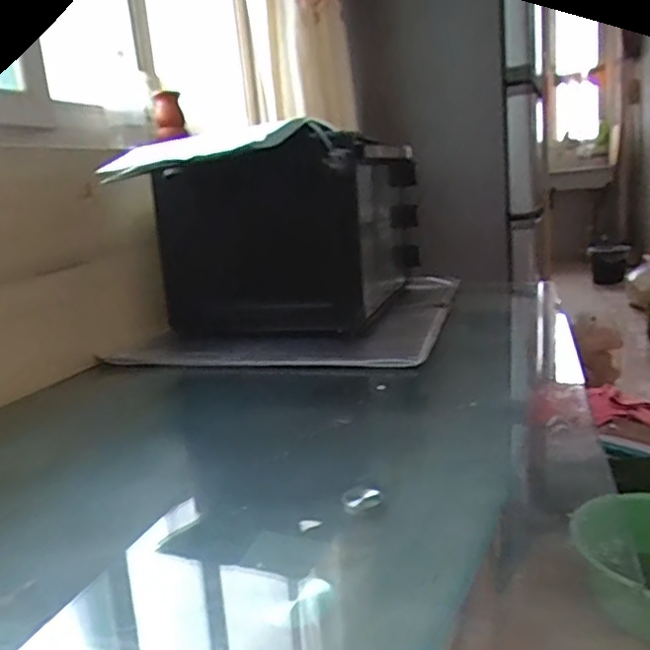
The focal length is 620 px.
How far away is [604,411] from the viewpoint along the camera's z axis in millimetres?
1506

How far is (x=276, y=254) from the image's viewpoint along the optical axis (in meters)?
0.885

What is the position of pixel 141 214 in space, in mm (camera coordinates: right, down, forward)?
(-279, -168, 941)

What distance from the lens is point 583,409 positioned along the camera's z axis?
4.663ft

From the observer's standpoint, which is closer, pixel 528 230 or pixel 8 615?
pixel 8 615

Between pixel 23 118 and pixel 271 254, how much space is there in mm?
419

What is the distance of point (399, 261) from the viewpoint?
125.6cm

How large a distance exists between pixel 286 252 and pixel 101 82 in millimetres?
639

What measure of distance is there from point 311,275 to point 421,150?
125.1 cm

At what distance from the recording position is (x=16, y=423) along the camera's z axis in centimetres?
77.5

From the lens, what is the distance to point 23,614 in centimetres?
36.5

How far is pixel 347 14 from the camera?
5.641ft

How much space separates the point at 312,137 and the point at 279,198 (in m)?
0.092

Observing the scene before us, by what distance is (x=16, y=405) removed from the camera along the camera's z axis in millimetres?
770

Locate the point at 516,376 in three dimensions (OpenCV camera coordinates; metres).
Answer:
(0.482, 0.131, 1.556)

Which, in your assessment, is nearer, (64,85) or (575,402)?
(64,85)

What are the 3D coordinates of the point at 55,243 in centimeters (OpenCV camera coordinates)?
(-35.2, -10.6, 80.6)

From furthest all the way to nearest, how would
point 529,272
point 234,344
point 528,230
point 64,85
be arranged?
point 529,272 → point 528,230 → point 64,85 → point 234,344

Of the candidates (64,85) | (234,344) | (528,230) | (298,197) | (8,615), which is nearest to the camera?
(8,615)

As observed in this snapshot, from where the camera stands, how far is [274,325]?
36.50 inches

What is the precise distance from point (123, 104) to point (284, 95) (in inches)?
15.24

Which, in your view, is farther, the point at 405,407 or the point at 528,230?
the point at 528,230

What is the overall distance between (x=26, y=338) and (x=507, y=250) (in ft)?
4.463
